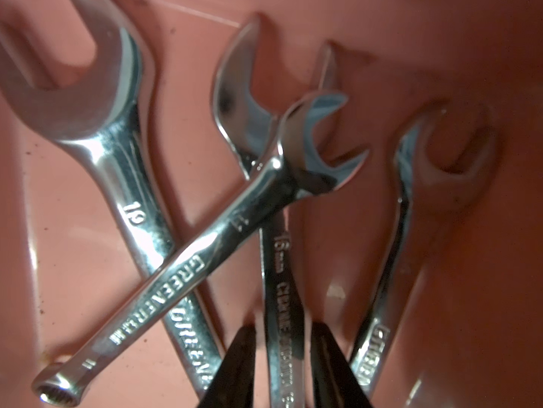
**Work out how far the point at (387, 279) is from the camera's viewpoint. Answer in mm. Format: JSON**
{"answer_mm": 88}

**Camera distance of the point at (458, 143) in mm? Format: JSON**
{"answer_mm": 75}

**distance from camera to the point at (195, 304) in mm? Format: JSON**
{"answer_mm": 89}

**what depth is the point at (117, 353) at
Answer in mm. Format: JSON**
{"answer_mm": 93}

